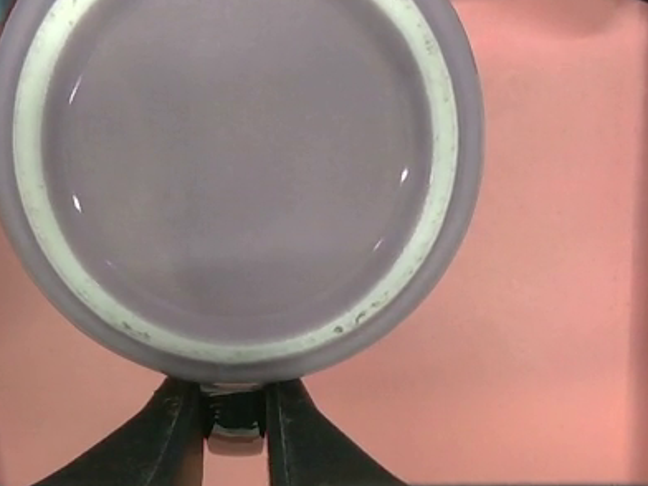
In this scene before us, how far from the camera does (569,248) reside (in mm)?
204

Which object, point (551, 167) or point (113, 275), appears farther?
point (551, 167)

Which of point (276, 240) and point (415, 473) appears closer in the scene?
point (276, 240)

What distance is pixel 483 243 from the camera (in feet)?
0.657

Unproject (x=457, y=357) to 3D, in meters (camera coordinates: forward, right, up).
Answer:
(0.206, 0.041, -0.036)

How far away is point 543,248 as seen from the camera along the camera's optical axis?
0.203 metres

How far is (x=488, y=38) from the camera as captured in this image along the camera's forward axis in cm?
19.0

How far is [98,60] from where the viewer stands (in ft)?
0.323

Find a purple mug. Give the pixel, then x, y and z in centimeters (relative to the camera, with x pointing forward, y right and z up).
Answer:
(235, 138), at (10.4, -1.4, 1.7)

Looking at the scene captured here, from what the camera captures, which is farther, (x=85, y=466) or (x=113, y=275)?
(x=113, y=275)

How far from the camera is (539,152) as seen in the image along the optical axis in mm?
197

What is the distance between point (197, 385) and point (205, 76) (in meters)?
0.055

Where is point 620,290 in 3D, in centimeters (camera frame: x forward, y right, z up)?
(20.8, 9.1, -1.5)

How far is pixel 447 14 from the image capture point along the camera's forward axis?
0.105m

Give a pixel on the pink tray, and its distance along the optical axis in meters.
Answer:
(557, 304), 0.207 meters

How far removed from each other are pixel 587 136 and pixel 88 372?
16.4 centimetres

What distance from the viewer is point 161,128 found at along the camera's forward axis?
10.2 centimetres

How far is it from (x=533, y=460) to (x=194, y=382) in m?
0.142

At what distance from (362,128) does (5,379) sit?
14.5cm
